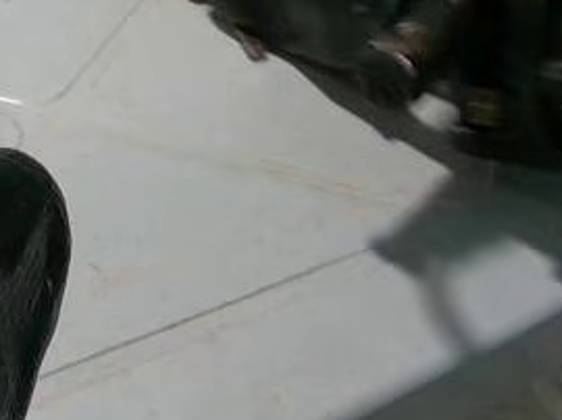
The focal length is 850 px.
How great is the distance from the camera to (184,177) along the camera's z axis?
0.633 feet

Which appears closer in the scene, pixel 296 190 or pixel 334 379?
pixel 334 379

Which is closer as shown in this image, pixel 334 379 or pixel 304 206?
pixel 334 379

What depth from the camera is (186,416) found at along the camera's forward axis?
15.4 cm

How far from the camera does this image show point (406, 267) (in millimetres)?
187

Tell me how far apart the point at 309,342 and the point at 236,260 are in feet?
0.079

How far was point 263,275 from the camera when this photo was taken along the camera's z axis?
0.587 ft

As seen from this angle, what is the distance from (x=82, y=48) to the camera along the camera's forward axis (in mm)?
217

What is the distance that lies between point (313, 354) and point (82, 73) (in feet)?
0.309

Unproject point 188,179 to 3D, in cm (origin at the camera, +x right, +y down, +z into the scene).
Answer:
(-2.1, -0.7, 19.3)

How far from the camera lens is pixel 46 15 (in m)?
0.223

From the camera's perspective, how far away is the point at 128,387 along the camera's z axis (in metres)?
0.156

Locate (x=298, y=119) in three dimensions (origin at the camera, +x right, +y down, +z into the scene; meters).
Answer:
(0.005, -0.023, 0.213)

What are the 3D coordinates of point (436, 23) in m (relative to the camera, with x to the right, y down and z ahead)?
(0.033, -0.040, 0.180)

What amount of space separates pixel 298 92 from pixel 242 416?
3.70 inches

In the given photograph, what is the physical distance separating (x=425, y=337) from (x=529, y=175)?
60 mm

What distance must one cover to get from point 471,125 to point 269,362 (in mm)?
82

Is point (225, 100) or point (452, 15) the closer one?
point (452, 15)

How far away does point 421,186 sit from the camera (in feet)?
0.670

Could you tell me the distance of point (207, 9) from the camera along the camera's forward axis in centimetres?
23.7

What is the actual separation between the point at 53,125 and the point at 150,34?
4.5cm
